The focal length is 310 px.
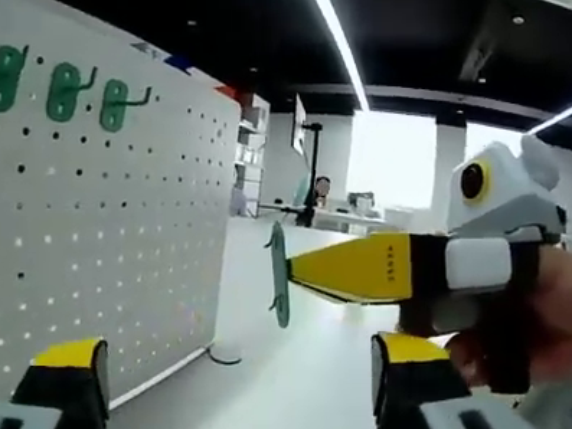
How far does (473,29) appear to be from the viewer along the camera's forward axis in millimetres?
2435

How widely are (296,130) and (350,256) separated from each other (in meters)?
1.969

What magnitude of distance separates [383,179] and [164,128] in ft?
17.442

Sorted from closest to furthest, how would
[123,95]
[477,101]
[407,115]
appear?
1. [123,95]
2. [477,101]
3. [407,115]

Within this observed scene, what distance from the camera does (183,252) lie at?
0.342 metres

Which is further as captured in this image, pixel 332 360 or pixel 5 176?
pixel 332 360

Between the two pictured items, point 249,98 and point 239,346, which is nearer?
point 239,346

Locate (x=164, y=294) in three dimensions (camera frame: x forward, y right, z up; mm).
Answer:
(319, -135, -93)

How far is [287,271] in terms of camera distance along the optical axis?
120 millimetres

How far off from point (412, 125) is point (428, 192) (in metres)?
1.222

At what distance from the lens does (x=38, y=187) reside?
159 millimetres

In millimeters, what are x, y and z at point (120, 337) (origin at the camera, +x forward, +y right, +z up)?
(258, -162, -128)

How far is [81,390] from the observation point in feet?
0.205

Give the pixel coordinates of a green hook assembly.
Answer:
(278, 274)

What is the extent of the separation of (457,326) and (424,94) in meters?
5.112

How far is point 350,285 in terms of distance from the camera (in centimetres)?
11.3

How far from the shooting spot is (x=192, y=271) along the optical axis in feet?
1.202

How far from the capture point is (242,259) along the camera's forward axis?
39.48 inches
